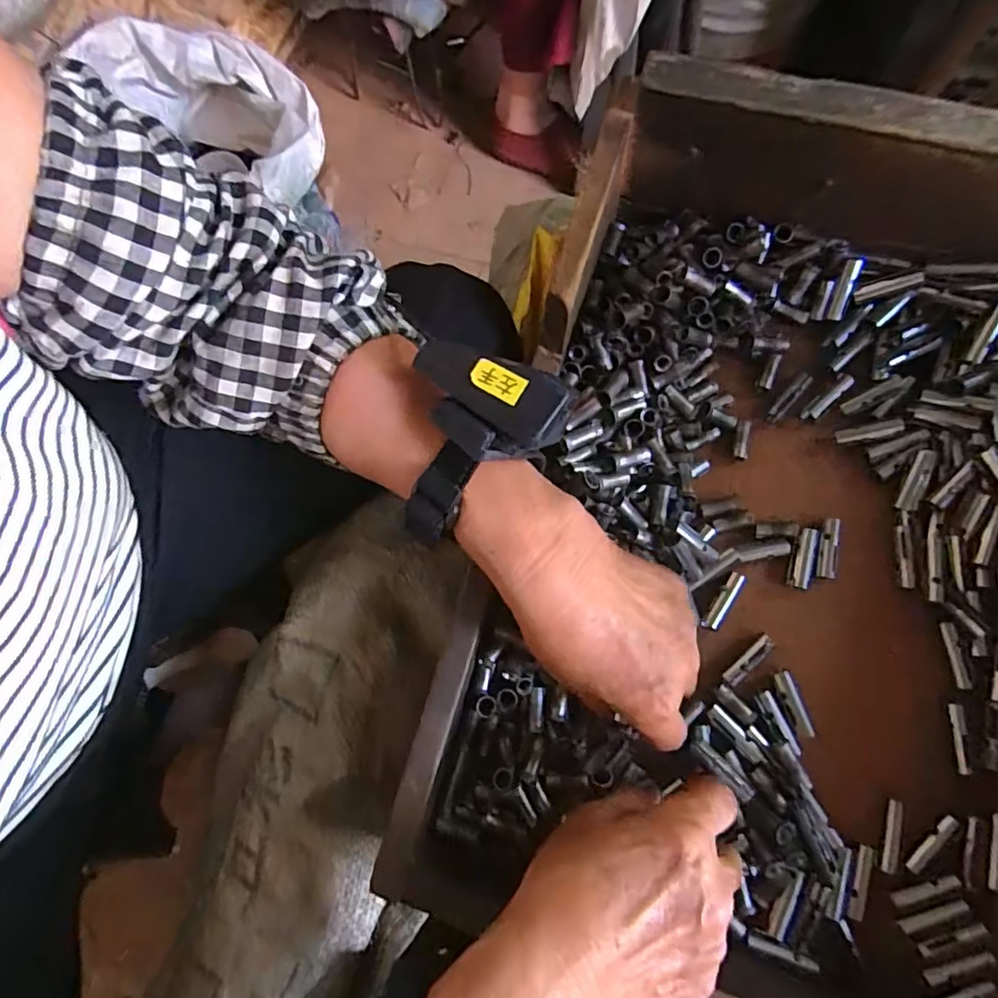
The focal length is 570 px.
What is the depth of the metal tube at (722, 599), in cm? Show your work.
Edge pixels: (740, 573), (707, 630)
Actual span ≈ 4.0 cm
Span in the image = √((740 − 707)² + (630 − 573)²) = 66 px
Depth = focal length × actual span / span in the image = 570 × 4.0 / 66 = 34.5 cm
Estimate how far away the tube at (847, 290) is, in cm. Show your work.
Edge pixels: (856, 258), (831, 321)
Actual span ≈ 4.4 cm
Span in the image = √((856 − 831)² + (321 − 258)²) = 68 px
Depth = focal length × actual span / span in the image = 570 × 4.4 / 68 = 36.9 cm
